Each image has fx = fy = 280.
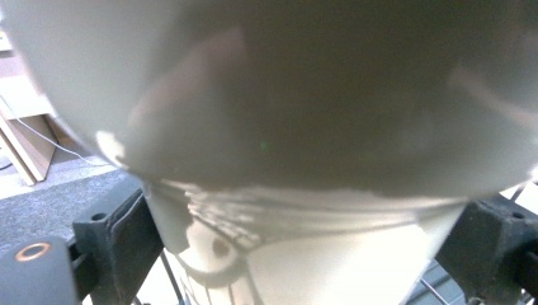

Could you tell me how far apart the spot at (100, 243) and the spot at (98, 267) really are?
about 0.7cm

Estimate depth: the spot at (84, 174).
about 134.3cm

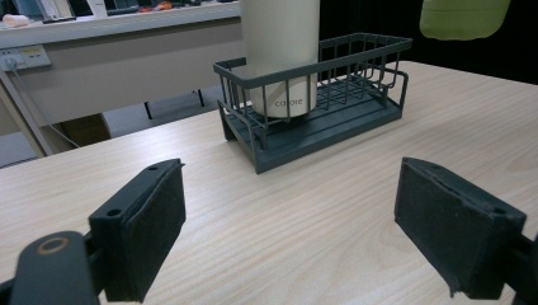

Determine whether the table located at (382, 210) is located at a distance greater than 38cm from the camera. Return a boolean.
false

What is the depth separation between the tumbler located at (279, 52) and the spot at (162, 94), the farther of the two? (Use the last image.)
about 123.9cm

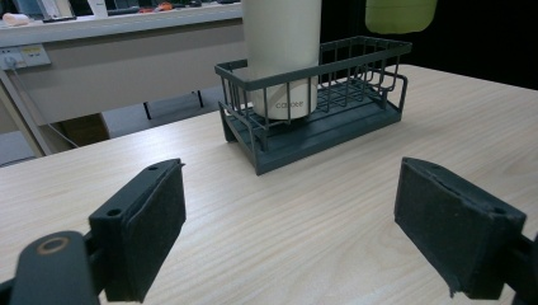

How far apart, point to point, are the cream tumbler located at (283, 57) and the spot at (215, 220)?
about 16.9cm

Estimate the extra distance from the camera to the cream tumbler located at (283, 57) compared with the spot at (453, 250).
about 20.0cm

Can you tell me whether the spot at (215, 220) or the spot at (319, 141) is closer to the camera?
the spot at (215, 220)

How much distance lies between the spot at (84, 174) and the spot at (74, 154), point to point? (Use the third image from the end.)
about 21.1cm

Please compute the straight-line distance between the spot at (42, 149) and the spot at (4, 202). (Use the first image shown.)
about 28.5cm

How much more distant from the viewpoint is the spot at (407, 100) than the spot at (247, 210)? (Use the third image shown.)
about 19.7cm

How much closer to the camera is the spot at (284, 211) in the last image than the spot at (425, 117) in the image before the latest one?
13.2cm

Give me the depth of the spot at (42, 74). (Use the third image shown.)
about 122.6cm

